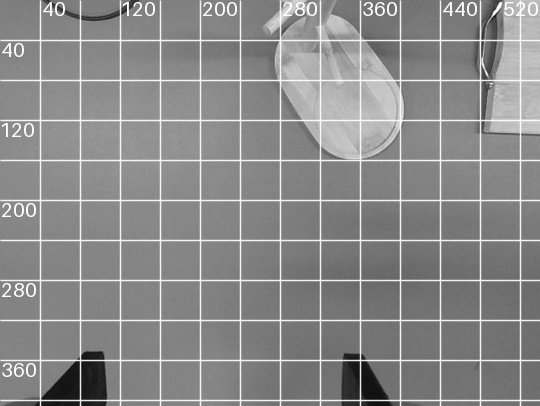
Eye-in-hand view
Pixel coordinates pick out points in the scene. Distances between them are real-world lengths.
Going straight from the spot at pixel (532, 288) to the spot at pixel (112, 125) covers 68.5 centimetres.
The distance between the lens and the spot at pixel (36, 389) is 62.6 centimetres.
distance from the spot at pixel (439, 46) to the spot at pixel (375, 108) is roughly 12.6 centimetres
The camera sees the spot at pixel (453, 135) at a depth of 60.9 centimetres.
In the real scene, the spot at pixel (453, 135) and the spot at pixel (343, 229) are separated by 20.9 centimetres, point to point.
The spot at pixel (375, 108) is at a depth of 59.4 centimetres.
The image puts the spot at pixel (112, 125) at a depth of 59.5 centimetres.
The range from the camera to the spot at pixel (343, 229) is 61.6 centimetres.
